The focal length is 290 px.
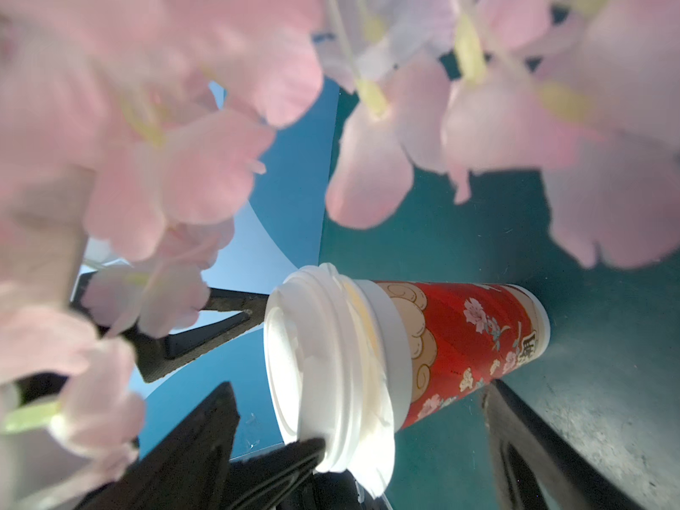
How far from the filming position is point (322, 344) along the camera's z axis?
124 millimetres

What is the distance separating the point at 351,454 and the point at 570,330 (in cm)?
18.3

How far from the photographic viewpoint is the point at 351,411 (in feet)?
0.394

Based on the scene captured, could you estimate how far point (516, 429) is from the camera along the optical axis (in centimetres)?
7.8

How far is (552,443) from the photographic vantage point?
2.68 inches

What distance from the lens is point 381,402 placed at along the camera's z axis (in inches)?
4.79

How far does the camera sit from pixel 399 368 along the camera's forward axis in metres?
0.132

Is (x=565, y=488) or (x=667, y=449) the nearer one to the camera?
(x=565, y=488)

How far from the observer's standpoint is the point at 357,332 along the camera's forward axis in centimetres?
12.9

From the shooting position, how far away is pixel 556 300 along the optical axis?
8.29 inches

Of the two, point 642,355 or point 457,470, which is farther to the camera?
point 457,470

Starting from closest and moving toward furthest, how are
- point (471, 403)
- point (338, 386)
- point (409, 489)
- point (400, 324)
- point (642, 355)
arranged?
1. point (338, 386)
2. point (400, 324)
3. point (642, 355)
4. point (471, 403)
5. point (409, 489)

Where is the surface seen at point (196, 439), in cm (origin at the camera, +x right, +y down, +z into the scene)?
(-3.8, 4.5, 7.8)

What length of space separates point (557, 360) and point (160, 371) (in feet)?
0.879

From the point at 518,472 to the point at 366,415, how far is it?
0.057 metres

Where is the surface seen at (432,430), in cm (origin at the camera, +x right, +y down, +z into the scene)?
(10.4, 18.2, 32.1)

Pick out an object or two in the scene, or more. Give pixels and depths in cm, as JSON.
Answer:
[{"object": "red cup", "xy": [466, 344], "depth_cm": 16.2}, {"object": "white lid", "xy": [297, 352], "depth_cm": 12.9}]

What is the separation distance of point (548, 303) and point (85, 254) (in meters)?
0.268
